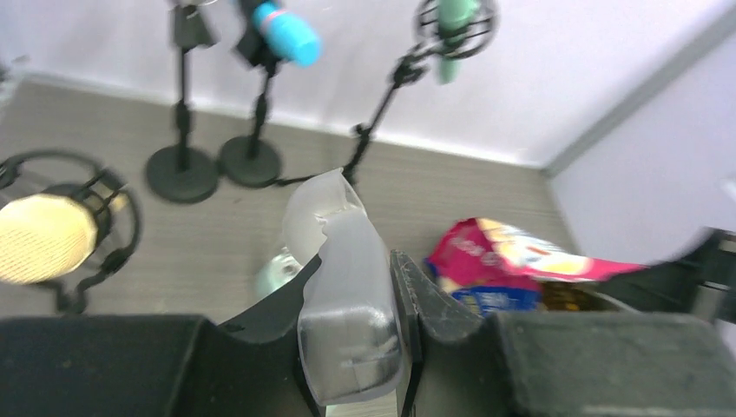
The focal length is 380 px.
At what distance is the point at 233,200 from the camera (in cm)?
61.1

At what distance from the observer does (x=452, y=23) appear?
44.8 cm

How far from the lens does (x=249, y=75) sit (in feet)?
2.193

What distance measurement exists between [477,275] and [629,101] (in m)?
0.642

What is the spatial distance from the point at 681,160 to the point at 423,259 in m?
0.570

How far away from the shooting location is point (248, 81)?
67.9cm

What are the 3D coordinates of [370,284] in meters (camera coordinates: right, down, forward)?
(0.001, 0.019, 0.094)

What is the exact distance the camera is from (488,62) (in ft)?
2.384

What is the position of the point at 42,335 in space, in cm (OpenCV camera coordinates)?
(-2.9, 1.1, 3.3)

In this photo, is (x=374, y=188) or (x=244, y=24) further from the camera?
(x=374, y=188)

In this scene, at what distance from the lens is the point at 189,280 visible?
517 millimetres

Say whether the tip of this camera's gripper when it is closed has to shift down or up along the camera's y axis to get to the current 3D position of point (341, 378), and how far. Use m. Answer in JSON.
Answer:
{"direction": "down", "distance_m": 0.021}

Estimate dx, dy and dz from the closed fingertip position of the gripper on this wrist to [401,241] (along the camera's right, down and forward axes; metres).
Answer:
(0.065, 0.041, 0.548)

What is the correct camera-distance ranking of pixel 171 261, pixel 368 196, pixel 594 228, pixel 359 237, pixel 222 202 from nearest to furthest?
1. pixel 359 237
2. pixel 171 261
3. pixel 222 202
4. pixel 368 196
5. pixel 594 228

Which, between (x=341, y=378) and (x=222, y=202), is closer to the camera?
(x=341, y=378)

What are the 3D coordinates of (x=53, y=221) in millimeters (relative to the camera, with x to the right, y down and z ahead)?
(-188, 8, 221)

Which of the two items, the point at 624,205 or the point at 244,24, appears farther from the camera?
the point at 624,205

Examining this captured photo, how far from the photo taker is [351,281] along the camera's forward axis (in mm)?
97

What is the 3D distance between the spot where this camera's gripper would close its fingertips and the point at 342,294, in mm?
59

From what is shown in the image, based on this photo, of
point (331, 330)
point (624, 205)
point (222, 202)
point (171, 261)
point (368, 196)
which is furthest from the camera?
point (624, 205)

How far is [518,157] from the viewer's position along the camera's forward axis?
98.7cm

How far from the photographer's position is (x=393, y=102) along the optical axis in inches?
30.57

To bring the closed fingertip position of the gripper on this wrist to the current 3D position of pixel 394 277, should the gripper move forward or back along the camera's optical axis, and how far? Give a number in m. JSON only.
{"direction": "back", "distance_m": 0.036}

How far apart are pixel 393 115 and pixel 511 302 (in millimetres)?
476

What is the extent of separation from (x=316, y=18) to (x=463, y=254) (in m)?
0.442

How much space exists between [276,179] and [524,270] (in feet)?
1.403

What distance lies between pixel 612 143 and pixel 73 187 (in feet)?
3.353
